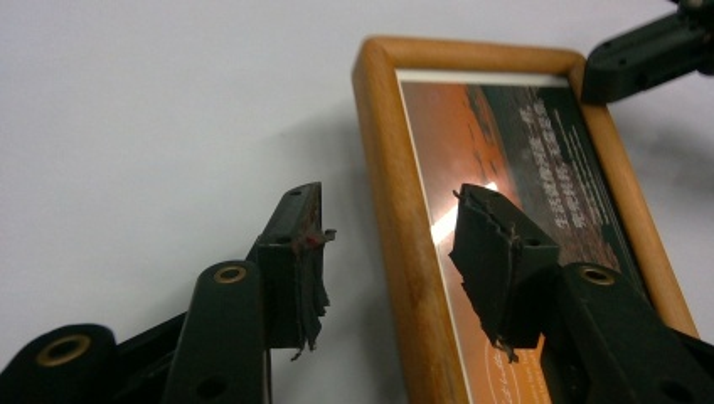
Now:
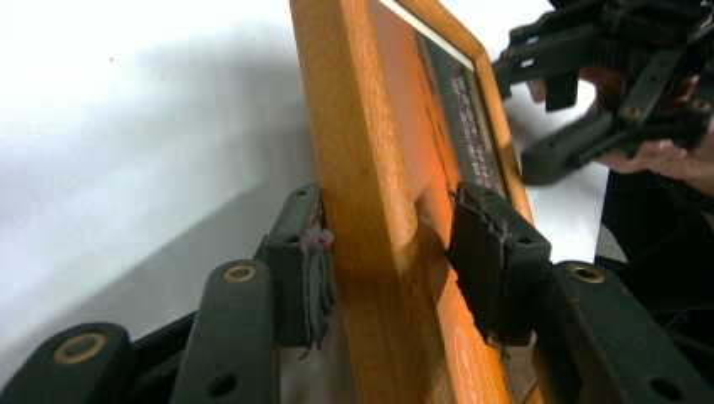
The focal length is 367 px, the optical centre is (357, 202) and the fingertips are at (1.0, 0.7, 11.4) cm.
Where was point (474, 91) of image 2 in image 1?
[565, 107]
